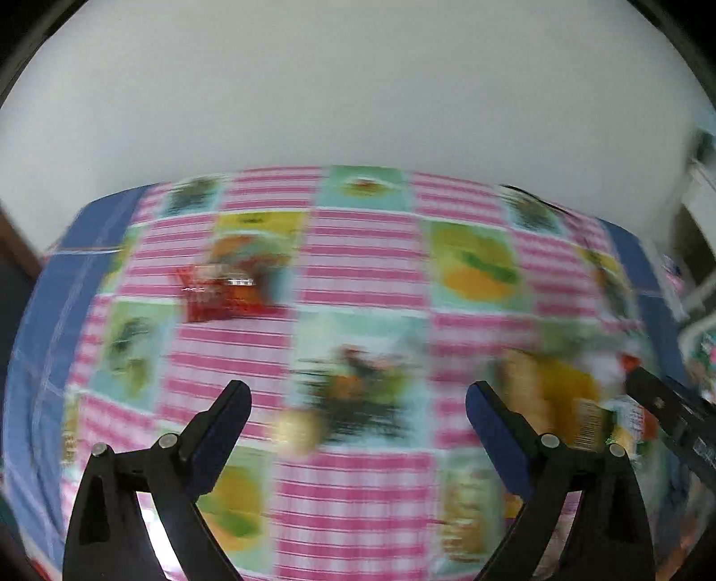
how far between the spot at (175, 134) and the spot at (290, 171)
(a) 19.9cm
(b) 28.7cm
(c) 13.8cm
a
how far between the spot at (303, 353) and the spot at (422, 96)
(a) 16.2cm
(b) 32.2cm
b
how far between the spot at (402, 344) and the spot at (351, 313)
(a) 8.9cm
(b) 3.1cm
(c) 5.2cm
c
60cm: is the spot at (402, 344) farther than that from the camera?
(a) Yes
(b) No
b
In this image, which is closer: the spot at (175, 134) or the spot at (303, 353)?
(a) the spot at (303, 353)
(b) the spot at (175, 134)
a
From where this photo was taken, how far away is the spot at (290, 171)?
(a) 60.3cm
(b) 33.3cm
b
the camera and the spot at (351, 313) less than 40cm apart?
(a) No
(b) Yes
b
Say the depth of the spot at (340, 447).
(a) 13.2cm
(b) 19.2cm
b
